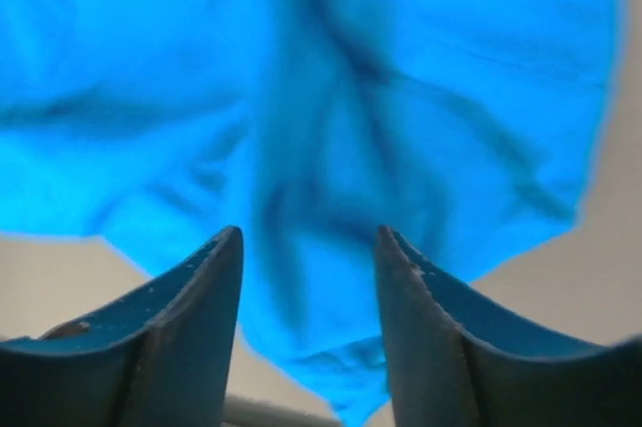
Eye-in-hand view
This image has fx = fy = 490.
Determine how far the end effector tips are from the blue cloth at (x=307, y=54).
Answer: approximately 3.6 inches
